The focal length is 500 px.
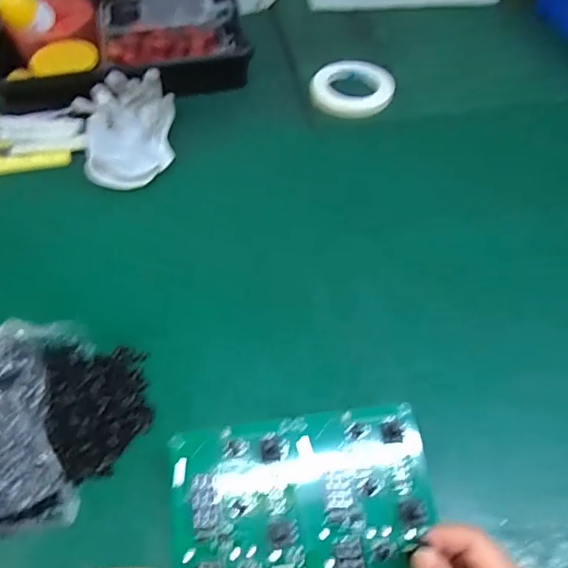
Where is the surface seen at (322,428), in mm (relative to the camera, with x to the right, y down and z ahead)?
(32, 121, 414)

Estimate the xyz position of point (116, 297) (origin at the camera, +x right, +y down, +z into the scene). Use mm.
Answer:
(-227, 19, 673)

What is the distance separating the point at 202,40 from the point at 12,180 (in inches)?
13.64

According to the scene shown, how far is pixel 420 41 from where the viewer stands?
81.4 cm

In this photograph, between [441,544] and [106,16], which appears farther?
[106,16]

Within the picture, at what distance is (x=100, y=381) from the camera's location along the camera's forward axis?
17.97 inches

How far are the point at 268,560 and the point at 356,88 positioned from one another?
0.632 metres

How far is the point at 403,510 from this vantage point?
0.381 meters

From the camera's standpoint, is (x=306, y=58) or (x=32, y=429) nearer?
(x=32, y=429)

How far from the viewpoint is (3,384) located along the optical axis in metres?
0.419

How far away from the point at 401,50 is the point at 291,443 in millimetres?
670

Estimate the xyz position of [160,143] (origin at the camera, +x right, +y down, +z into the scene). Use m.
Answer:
(-0.163, -0.186, 0.657)

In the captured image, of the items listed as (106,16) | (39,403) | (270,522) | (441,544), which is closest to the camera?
(441,544)

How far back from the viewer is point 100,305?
2.197 feet

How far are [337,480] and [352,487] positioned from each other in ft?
0.043

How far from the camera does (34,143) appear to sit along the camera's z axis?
0.668 m

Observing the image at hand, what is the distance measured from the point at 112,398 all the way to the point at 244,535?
170mm

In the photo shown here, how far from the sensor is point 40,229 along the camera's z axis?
2.138 ft

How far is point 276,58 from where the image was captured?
2.631 feet

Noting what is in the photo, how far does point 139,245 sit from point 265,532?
17.14 inches

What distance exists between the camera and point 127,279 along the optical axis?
682mm

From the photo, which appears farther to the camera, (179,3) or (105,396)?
(179,3)

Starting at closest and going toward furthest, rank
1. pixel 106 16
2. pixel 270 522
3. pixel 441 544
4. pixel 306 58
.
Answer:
1. pixel 441 544
2. pixel 270 522
3. pixel 106 16
4. pixel 306 58
